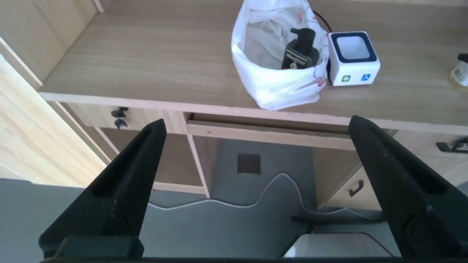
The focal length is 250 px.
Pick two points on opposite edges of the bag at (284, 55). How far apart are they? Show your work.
Actual size: about 18.6 cm
Opposite edges: (232, 55), (328, 55)
Apparent size = 328 - 232 = 96 px
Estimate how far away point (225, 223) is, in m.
1.042
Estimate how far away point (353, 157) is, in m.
0.748
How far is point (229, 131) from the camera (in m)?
0.605
